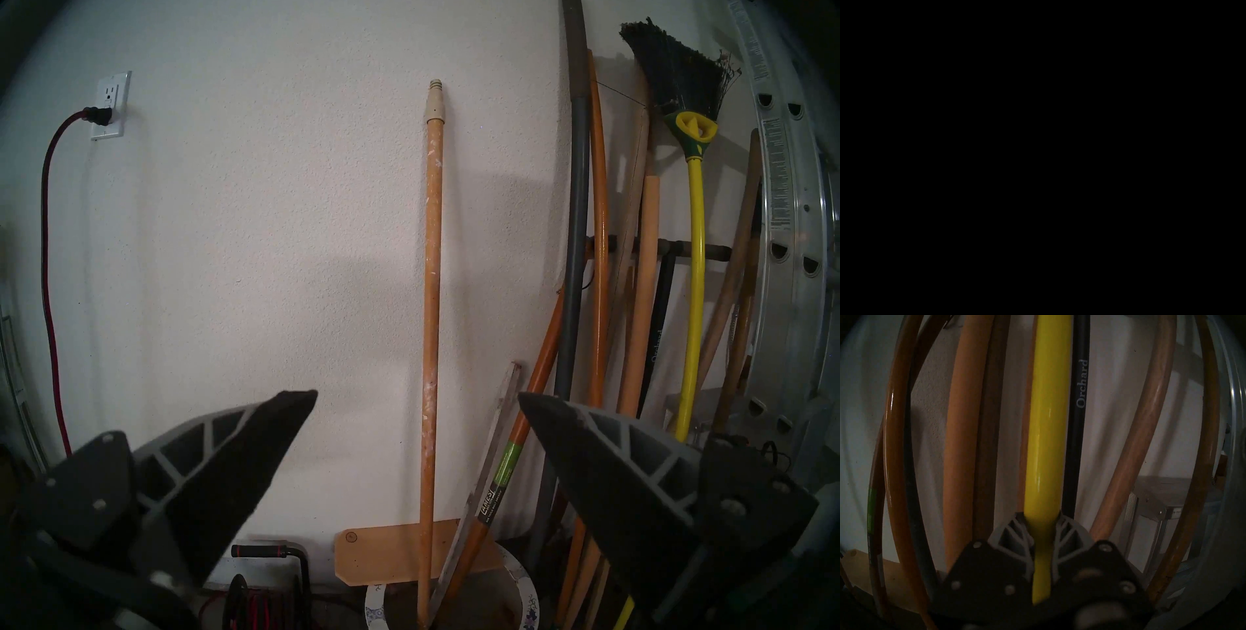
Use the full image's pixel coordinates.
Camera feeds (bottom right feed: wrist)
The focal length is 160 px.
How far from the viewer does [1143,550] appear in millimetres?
308

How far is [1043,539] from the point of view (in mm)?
106

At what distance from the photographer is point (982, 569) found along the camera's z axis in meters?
0.06

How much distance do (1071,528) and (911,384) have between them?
29.4 centimetres

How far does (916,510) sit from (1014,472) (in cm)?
17.2

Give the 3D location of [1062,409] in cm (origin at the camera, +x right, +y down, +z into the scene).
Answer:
(1.2, -3.9, 9.6)

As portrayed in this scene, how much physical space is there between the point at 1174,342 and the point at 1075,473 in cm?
25.3

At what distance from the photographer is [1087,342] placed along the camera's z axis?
22.6 cm

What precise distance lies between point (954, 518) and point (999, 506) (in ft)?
0.57

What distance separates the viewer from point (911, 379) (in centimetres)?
18.5

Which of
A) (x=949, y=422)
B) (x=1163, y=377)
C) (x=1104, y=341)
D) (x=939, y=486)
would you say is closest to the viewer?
(x=949, y=422)

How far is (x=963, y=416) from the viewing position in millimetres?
143

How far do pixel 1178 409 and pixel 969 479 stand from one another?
47.4 centimetres

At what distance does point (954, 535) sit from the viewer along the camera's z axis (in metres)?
0.16

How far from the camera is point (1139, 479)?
0.36 meters

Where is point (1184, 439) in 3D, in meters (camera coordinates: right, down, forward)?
(0.372, -0.084, 0.367)

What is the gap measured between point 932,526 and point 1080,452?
0.38 m

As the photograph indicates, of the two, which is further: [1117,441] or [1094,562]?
[1117,441]

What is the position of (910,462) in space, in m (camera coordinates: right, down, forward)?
(-0.189, -0.014, 0.204)

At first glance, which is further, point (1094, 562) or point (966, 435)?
point (966, 435)

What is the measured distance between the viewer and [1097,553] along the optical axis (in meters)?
0.07

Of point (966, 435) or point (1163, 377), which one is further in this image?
point (1163, 377)

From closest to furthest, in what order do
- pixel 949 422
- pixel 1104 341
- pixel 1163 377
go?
pixel 949 422
pixel 1163 377
pixel 1104 341
